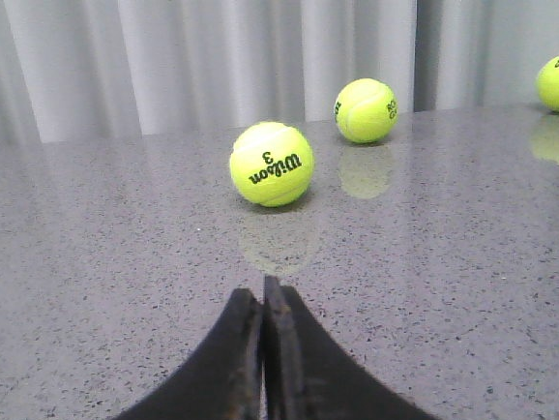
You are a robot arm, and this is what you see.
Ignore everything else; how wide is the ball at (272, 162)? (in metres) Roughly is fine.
0.07
